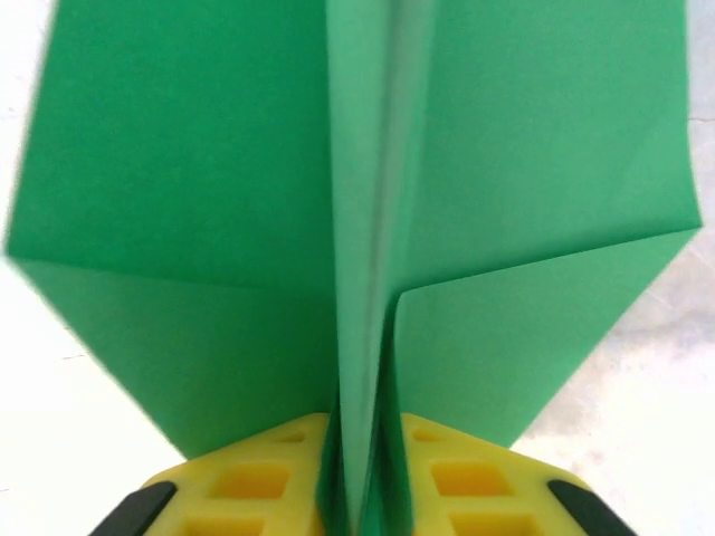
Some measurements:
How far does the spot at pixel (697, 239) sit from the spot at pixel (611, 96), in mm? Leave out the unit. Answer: 32
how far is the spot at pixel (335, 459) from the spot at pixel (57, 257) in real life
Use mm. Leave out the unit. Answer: 62
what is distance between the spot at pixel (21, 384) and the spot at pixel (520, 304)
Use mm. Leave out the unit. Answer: 109
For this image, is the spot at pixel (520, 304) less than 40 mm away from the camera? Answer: no
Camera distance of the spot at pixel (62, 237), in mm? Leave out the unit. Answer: 77
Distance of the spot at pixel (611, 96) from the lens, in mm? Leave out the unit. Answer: 75
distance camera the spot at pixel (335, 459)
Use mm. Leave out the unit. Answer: 81
